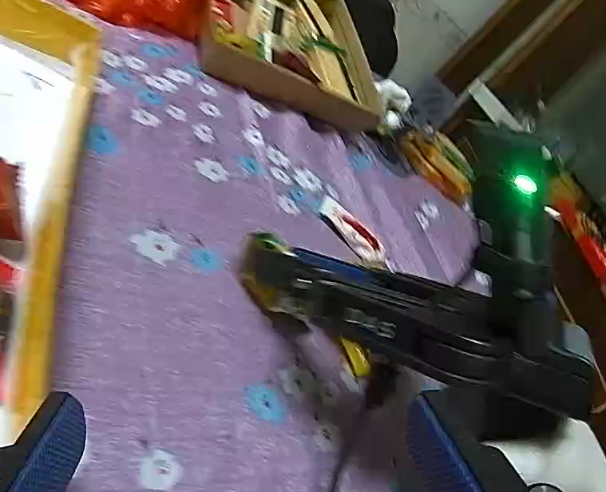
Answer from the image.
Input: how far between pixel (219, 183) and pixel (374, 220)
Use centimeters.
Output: Roughly 17.3 centimeters.
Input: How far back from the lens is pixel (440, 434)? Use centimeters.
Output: 9.4 centimeters or so.
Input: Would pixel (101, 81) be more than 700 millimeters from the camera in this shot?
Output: no
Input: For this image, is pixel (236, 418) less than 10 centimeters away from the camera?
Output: no
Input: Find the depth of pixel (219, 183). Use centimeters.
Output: Around 32.4 centimeters.
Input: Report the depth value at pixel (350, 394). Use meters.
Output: Approximately 0.278 meters.
